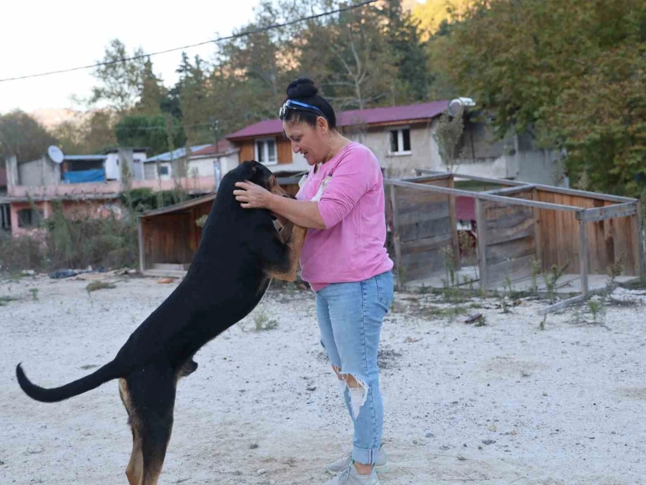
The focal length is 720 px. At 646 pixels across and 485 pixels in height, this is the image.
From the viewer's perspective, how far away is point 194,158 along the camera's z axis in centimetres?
4124

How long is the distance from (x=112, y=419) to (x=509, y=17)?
2326 cm

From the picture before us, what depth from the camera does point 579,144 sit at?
20718mm

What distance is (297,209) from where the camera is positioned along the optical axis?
352 cm

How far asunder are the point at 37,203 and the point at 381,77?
2208 cm

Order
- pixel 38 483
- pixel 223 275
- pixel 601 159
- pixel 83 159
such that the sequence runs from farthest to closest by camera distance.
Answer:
pixel 83 159
pixel 601 159
pixel 38 483
pixel 223 275

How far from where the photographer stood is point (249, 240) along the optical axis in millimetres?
3524

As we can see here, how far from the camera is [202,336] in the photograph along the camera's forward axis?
356cm

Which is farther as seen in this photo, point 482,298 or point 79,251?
point 79,251

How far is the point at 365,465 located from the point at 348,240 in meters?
1.23

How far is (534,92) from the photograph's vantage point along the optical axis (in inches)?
961

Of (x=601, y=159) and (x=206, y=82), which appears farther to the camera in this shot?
(x=206, y=82)

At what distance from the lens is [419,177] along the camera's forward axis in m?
12.3

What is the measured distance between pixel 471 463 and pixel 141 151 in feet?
154

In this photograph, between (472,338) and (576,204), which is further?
(576,204)

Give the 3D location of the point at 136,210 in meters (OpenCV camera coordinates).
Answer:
(-4.80, -0.83, 18.34)

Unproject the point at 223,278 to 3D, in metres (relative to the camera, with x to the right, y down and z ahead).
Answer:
(-0.49, 0.17, 3.52)

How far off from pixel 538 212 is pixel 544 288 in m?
1.72

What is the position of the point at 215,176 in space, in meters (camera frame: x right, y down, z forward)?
(-5.23, -3.21, 34.70)

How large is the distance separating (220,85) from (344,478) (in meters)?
49.5

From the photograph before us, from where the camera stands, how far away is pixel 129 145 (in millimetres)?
53634

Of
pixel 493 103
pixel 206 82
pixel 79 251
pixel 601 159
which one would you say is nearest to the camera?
pixel 79 251

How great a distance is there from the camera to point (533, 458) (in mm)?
4349
